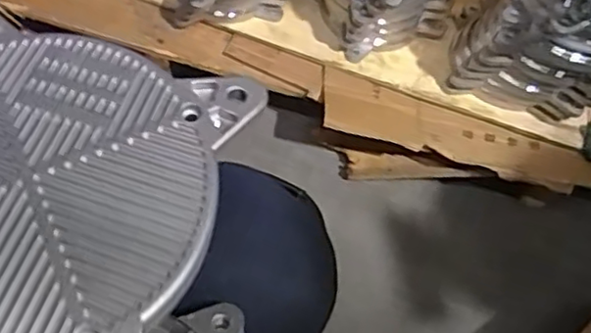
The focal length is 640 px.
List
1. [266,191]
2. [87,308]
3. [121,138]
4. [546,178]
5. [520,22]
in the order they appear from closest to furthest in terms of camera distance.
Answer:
[87,308]
[121,138]
[266,191]
[520,22]
[546,178]

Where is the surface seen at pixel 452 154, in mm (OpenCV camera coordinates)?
(178, -16, 793)

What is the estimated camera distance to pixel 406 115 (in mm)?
810

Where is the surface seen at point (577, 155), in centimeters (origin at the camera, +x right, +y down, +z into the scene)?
(32.2, -1.5, 81.6)

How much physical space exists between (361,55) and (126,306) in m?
0.659

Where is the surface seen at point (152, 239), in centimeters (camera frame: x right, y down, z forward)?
(-5.1, 2.6, 22.0)

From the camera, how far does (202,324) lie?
0.343m

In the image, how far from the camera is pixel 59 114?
0.785 ft

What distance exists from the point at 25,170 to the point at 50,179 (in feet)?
0.033

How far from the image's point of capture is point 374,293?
0.793 m

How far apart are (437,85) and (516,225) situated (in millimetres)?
210

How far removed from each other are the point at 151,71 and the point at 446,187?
671mm

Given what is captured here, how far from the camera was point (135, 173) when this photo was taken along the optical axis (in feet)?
0.760

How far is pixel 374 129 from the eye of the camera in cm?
77.5

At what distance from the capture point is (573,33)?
67.2 cm

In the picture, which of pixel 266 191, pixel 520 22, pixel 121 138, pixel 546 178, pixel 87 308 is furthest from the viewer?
pixel 546 178

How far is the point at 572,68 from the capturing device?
72.6 centimetres

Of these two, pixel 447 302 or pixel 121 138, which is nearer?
pixel 121 138

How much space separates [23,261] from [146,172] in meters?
0.054

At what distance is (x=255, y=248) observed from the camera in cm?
38.5

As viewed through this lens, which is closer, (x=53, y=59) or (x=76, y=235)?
(x=76, y=235)

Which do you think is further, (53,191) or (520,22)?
(520,22)

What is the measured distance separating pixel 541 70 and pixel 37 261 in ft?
2.151
